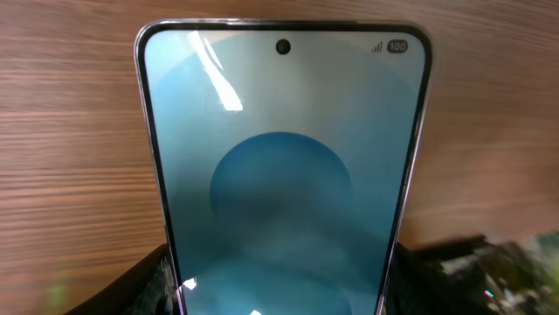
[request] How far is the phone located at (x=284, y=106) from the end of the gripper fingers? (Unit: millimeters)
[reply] 53 millimeters
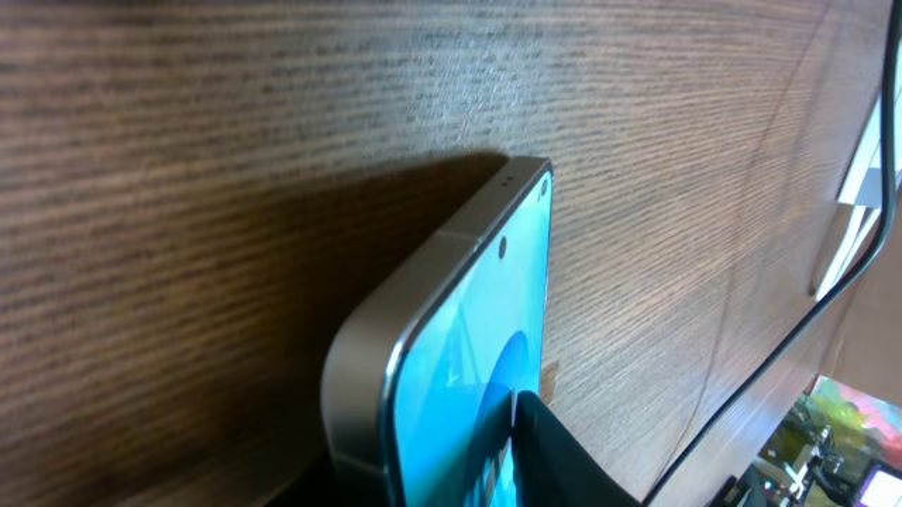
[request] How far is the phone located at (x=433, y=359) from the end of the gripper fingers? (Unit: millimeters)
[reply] 42 millimeters
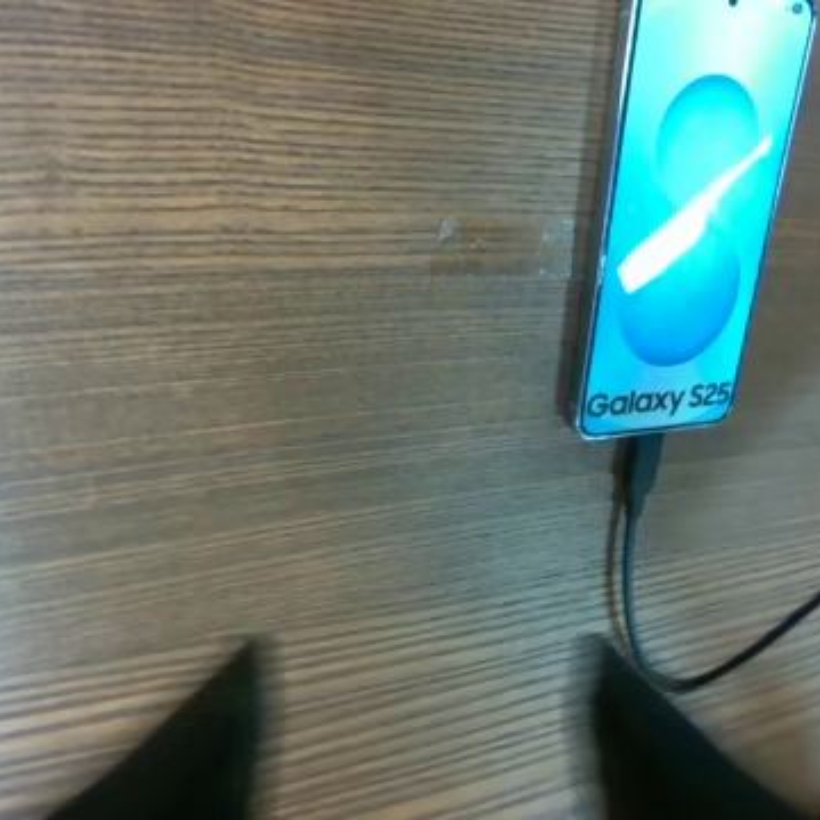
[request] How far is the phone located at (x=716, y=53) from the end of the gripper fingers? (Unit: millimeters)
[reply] 210 millimeters
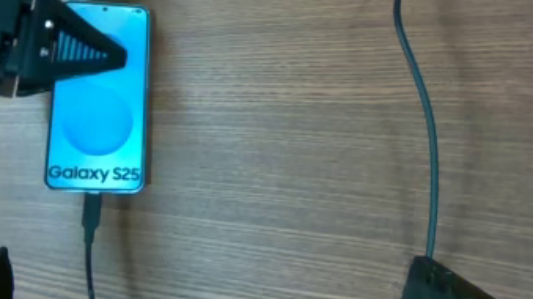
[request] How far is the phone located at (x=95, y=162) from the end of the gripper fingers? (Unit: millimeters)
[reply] 280 millimeters
